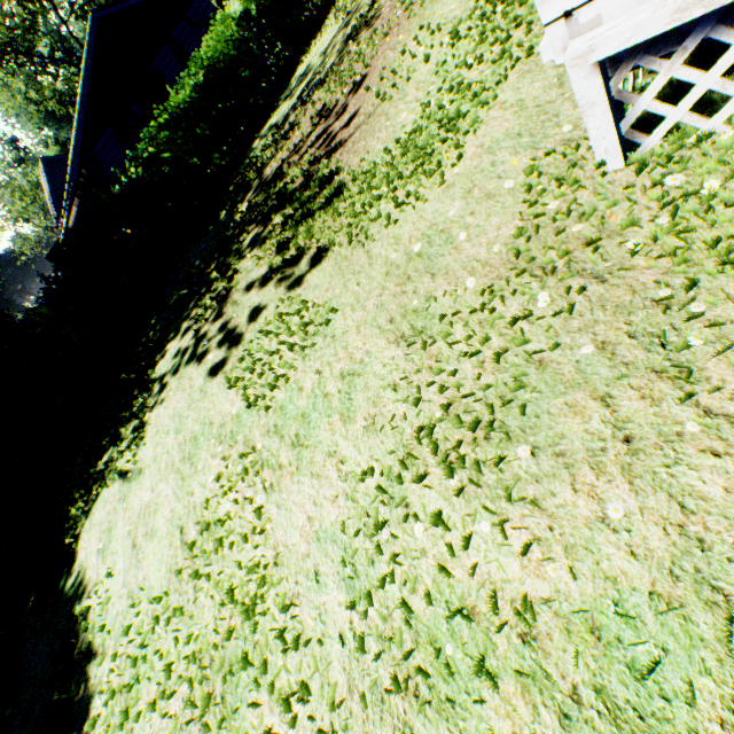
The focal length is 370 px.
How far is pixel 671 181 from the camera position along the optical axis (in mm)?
2283

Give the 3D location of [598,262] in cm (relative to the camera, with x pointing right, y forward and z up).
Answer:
(153, 243, 69)

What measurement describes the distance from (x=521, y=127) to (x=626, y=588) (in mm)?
3818

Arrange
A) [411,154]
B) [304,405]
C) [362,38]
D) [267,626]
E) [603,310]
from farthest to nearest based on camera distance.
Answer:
1. [362,38]
2. [411,154]
3. [304,405]
4. [267,626]
5. [603,310]

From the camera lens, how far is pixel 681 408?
68.7 inches

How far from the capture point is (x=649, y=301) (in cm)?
209

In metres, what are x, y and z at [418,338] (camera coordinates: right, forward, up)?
(0.45, 3.23, 0.25)

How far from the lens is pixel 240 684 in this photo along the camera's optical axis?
9.37ft

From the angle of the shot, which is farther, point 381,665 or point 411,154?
point 411,154

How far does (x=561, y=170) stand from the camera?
2.99 m

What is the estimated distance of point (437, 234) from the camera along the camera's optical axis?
3.71 meters

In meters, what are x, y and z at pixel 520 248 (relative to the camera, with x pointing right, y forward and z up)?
(1.22, 2.92, 0.95)

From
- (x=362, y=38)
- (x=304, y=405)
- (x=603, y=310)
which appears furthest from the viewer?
(x=362, y=38)

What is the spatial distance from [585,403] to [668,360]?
1.42 ft

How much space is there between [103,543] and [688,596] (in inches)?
270

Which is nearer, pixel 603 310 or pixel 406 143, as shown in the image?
pixel 603 310

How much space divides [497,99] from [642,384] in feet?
11.9

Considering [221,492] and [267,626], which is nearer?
[267,626]

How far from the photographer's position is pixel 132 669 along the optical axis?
3617mm

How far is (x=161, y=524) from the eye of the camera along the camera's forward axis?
4.54m

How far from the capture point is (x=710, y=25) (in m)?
1.85

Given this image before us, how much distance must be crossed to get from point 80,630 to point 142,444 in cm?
260

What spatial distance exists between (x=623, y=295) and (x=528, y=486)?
4.22 ft
